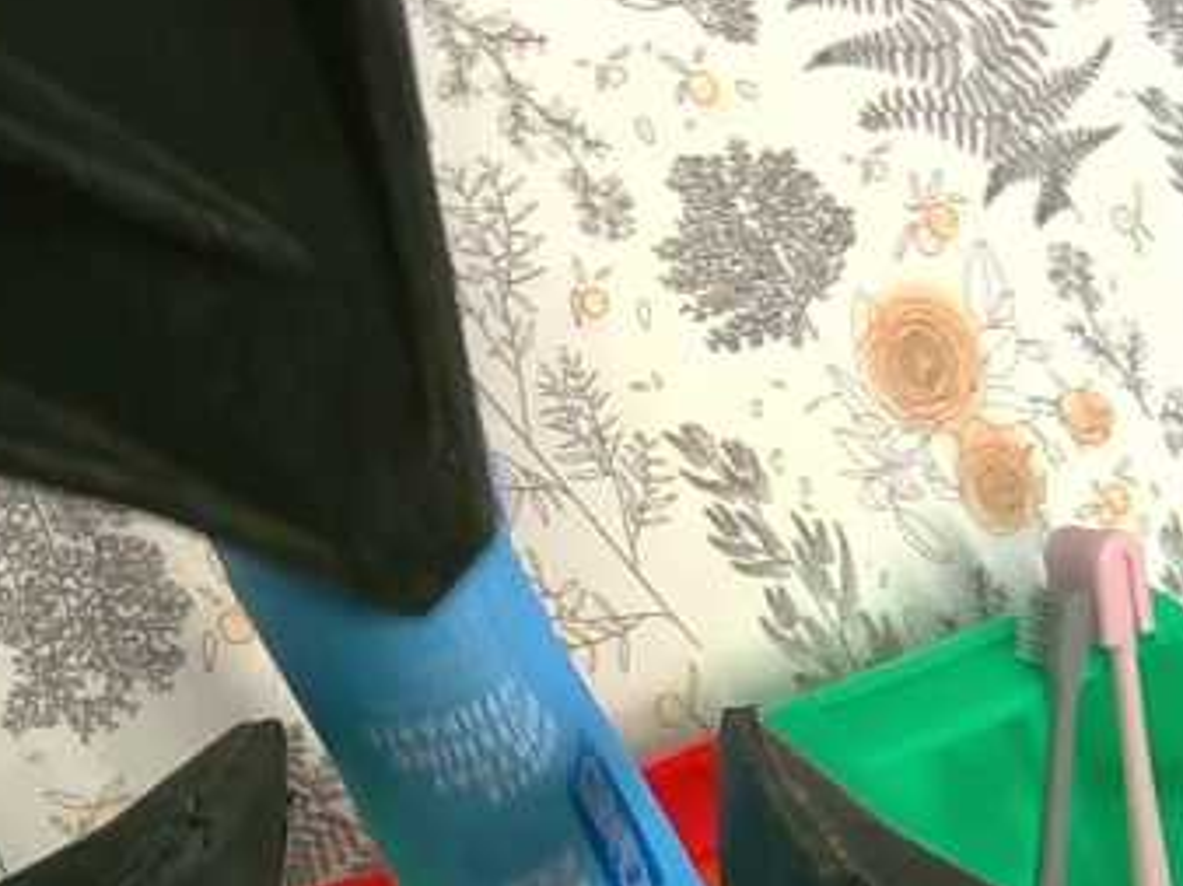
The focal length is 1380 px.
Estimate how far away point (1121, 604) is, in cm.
33.2
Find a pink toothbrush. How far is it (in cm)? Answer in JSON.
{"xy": [1090, 562], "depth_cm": 33.1}
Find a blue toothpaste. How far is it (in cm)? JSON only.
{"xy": [547, 877], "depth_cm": 15.8}
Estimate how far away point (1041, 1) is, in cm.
41.9
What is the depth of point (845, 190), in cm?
38.8
